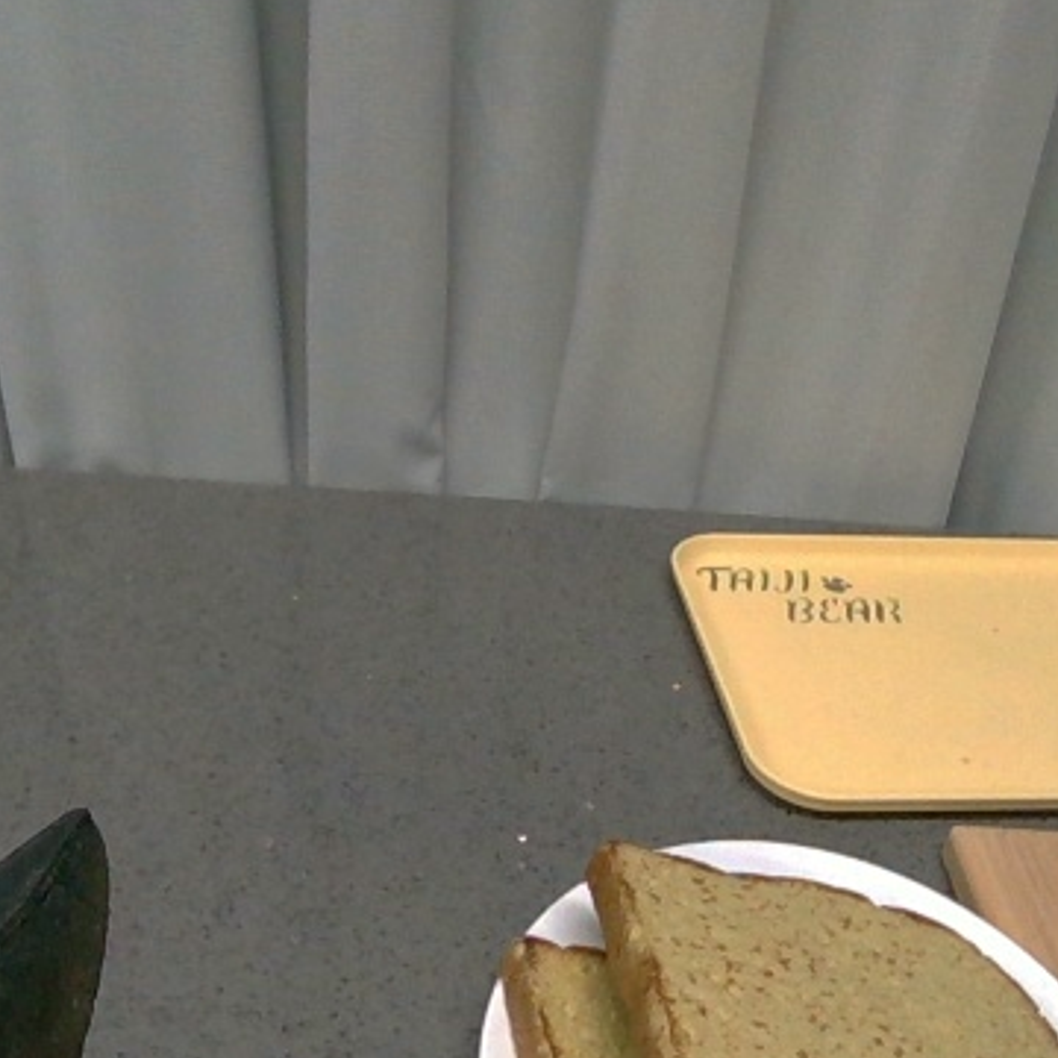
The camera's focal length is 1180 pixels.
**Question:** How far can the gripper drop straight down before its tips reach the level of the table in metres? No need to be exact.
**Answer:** approx. 0.25 metres

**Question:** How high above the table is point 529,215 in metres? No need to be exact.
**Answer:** approx. 0.18 metres

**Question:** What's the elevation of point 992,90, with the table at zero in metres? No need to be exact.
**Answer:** approx. 0.25 metres

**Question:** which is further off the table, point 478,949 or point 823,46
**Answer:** point 823,46

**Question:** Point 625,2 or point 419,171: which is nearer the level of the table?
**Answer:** point 419,171

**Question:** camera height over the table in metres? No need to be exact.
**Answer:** approx. 0.32 metres

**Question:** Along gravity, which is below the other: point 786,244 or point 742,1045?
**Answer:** point 742,1045

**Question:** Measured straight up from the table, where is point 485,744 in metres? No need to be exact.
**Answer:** approx. 0.00 metres

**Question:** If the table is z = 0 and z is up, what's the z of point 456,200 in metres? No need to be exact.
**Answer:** approx. 0.18 metres

